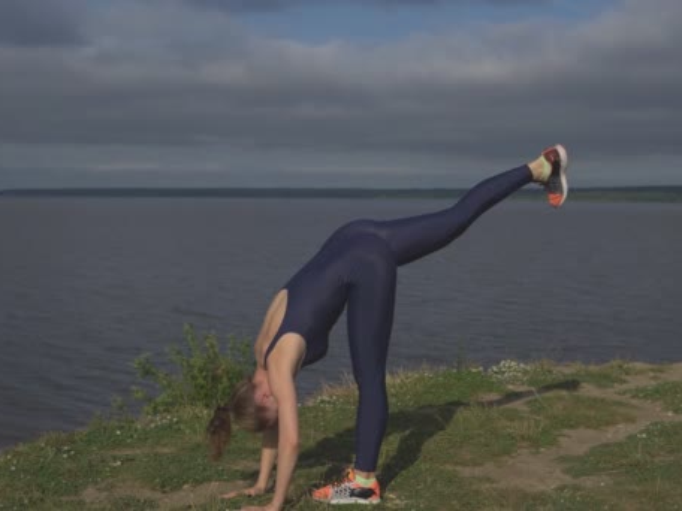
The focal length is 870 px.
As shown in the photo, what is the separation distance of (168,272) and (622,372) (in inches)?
1603

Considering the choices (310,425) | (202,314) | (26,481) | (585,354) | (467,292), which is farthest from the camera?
(467,292)

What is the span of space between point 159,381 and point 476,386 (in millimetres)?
5055

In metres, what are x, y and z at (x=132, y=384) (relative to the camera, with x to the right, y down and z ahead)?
(-5.47, 3.39, 22.85)

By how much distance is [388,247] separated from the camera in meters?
8.13

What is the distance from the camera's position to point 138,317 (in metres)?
34.6

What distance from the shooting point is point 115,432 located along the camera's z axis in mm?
11093

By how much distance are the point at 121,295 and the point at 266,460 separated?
114ft

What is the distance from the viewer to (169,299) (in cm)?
4025

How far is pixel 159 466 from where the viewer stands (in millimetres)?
9483

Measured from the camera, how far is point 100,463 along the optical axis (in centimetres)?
978

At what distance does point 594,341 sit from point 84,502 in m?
25.0

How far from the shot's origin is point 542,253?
72.8m

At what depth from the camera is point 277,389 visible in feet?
24.0

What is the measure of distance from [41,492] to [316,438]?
136 inches

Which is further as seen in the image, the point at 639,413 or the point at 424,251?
the point at 639,413

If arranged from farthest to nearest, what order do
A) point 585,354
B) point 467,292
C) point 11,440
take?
1. point 467,292
2. point 585,354
3. point 11,440

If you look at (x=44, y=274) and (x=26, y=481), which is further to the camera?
(x=44, y=274)

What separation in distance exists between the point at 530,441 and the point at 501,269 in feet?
157

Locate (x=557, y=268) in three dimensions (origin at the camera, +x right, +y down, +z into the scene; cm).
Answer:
(1438, 85, 5847)

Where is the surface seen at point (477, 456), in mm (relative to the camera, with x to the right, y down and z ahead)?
(1539, 2263, 9864)

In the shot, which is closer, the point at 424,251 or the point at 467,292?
the point at 424,251

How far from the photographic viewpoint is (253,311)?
118ft
